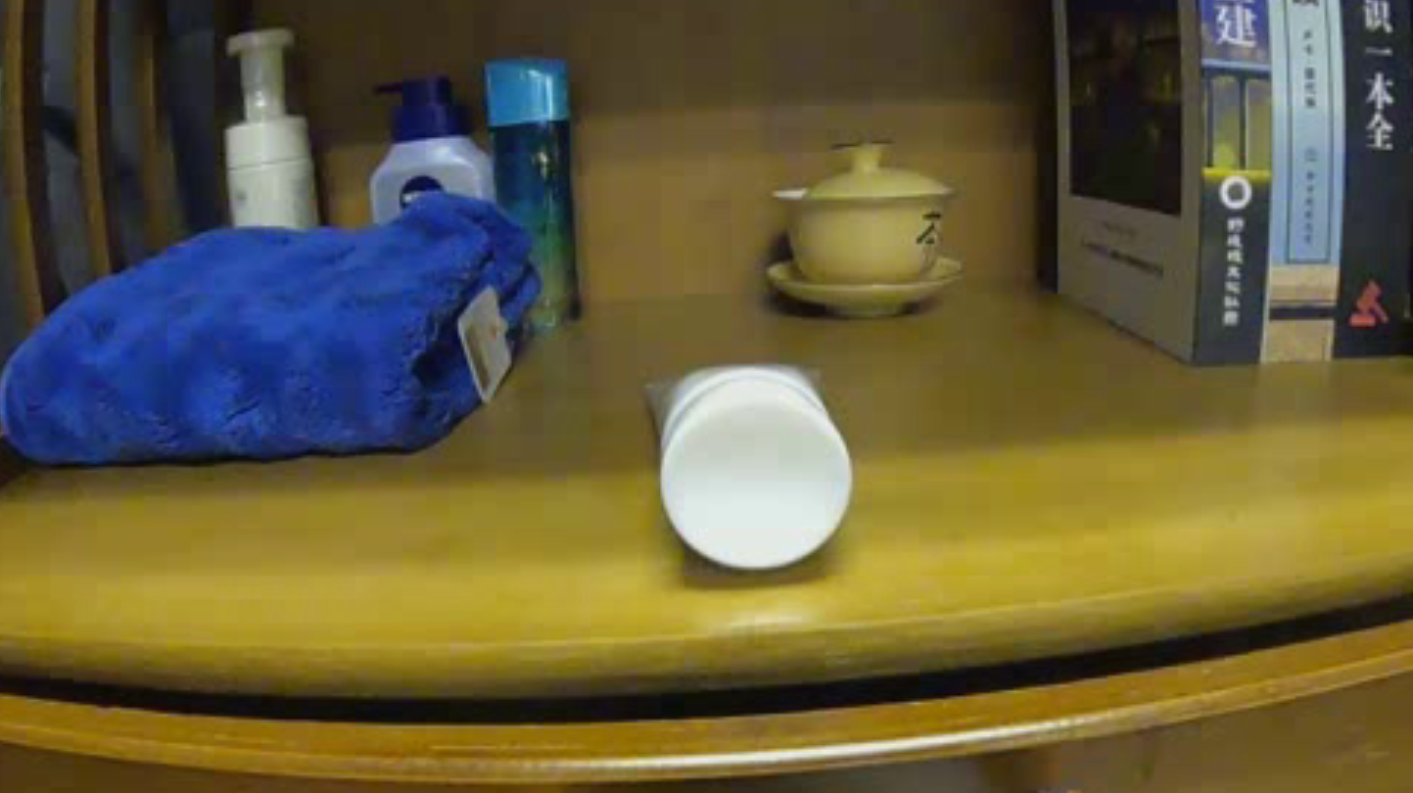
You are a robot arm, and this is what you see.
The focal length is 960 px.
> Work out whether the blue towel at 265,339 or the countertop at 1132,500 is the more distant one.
the blue towel
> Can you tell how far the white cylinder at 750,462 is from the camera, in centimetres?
18.8 centimetres
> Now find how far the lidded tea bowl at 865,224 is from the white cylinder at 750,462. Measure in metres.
0.255 metres
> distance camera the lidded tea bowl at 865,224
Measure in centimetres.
41.1 centimetres
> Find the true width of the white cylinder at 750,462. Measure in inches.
1.5 inches
